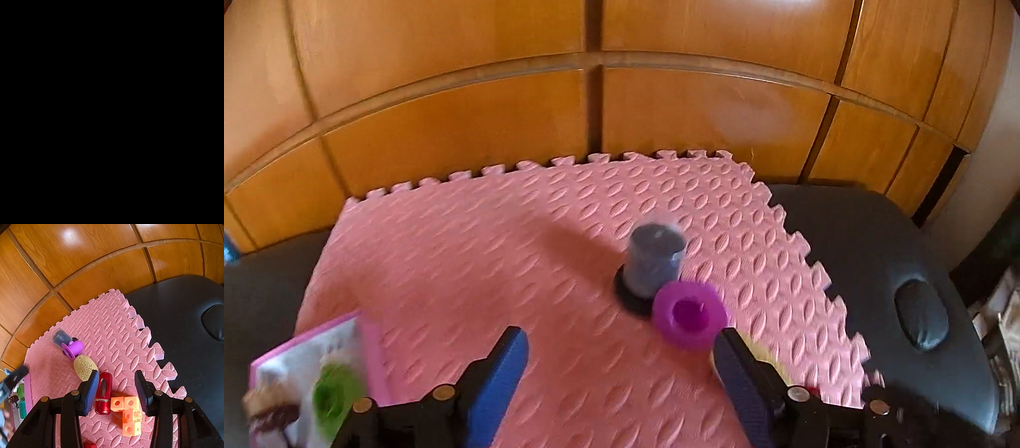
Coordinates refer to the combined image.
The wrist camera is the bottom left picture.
### Which one is more distant from the lens: point (x=153, y=363) or point (x=78, y=429)?
point (x=153, y=363)

### Quick check: how far is the red capsule near (x=102, y=393) from point (x=157, y=367)? I need it in inches.
3.8 inches

### Under 4 inches from the camera, the red capsule near (x=102, y=393)?
no

### Point (x=69, y=272) and point (x=125, y=330): which one is nearer to the camera?
point (x=125, y=330)

### I want to know how far point (x=157, y=367) is from the camera. I need it in inches.
6.2 inches

### Looking at this photo, what's the depth of point (x=54, y=337)? I need it in inches.
9.5 inches

### For this image, determine the depth of point (x=195, y=288). I need it in inches.
10.3 inches

